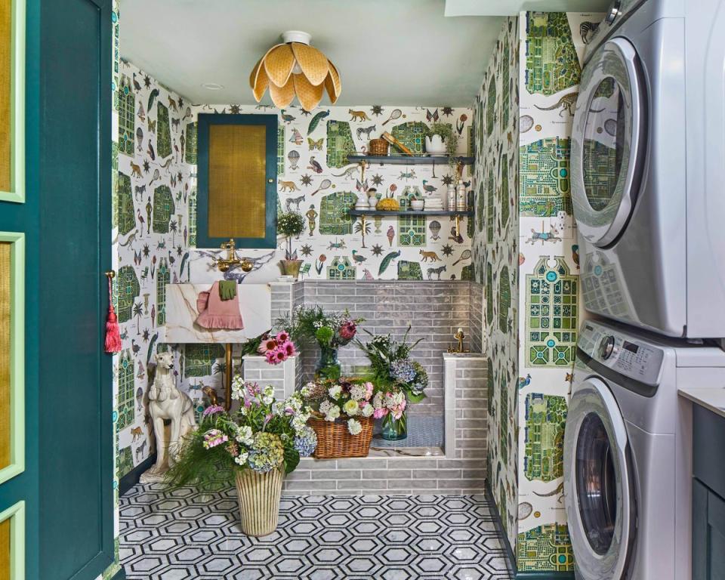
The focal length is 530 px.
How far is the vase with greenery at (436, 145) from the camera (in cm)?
387.9
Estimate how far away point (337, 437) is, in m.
3.020
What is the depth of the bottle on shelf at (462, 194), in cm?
382.0
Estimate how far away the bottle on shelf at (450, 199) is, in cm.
385.5
